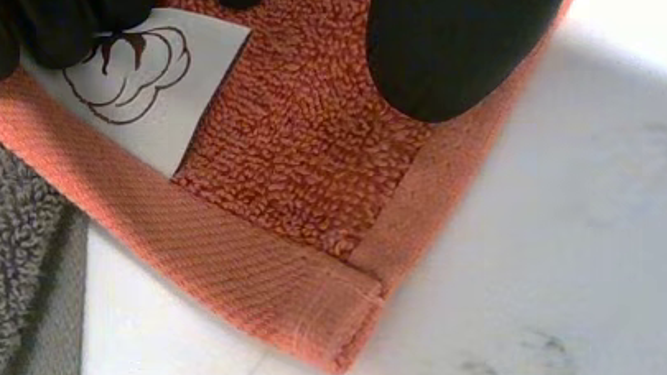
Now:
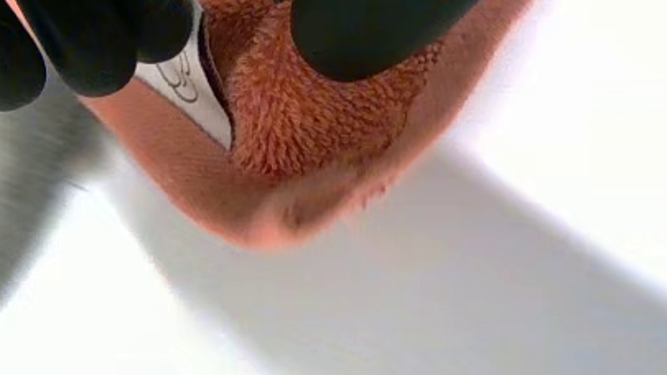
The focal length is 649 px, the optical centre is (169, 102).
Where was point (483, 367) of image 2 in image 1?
out of view
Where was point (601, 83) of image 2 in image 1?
out of view
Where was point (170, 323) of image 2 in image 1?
out of view
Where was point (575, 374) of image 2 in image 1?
out of view
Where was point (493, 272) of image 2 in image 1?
out of view
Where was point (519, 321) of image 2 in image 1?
out of view
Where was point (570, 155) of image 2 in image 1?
out of view
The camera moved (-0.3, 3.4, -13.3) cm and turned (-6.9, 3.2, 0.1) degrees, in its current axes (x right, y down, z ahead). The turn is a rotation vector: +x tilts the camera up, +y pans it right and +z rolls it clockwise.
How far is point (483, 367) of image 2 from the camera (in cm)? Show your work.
Match in image 1: out of view, so can't triangulate
Estimated depth ≈ 17.8 cm
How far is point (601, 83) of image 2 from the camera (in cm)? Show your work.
Match in image 1: out of view, so can't triangulate
Estimated depth ≈ 18.7 cm
